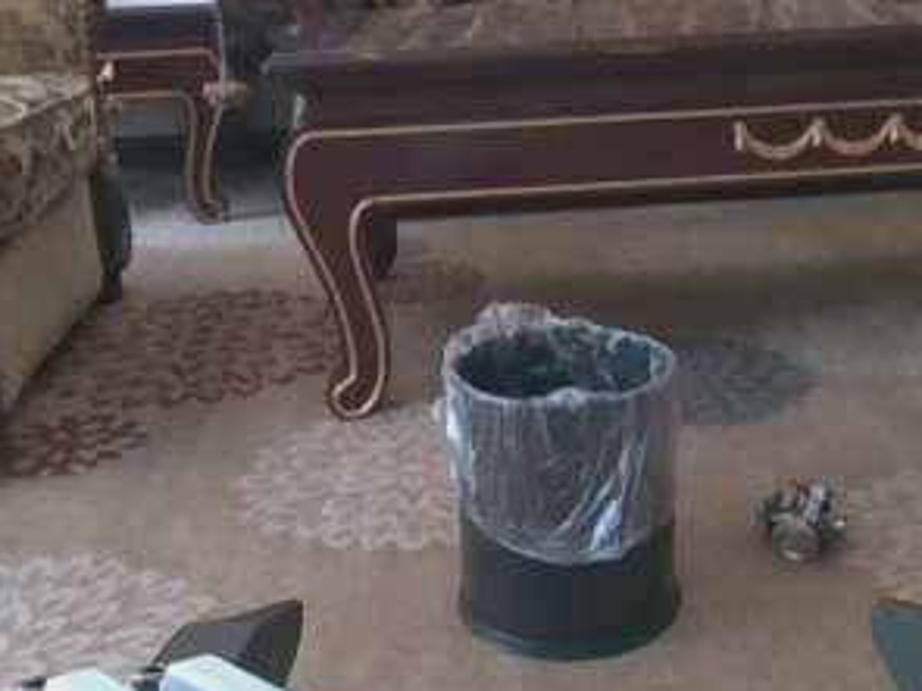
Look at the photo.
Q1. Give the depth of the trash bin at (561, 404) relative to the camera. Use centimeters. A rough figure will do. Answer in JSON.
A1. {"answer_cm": 109}

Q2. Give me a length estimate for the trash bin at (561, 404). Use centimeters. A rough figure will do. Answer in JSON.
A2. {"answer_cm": 35}

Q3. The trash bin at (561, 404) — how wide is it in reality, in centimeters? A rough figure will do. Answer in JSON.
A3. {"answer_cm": 20}

